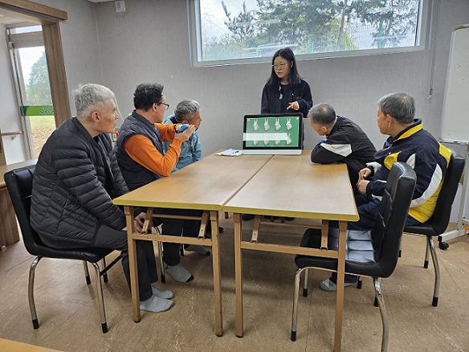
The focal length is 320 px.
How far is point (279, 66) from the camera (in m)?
3.142
